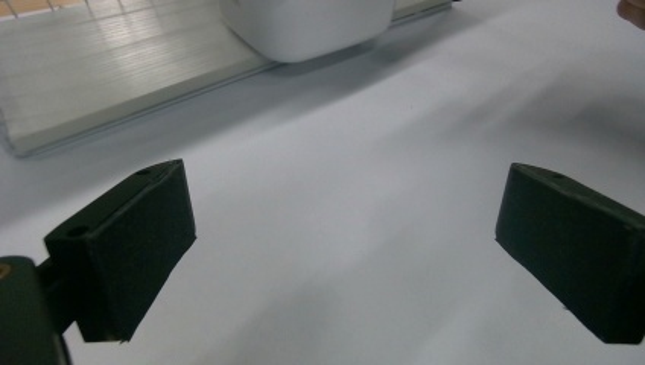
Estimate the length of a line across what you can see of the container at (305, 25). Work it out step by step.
True size ≈ 11.8 cm
Edge pixels: (231, 31), (384, 31)
Size in pixels = 384 − 231 = 153 px
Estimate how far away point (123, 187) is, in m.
0.075
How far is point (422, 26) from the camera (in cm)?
32.1
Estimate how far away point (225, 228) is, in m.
0.165
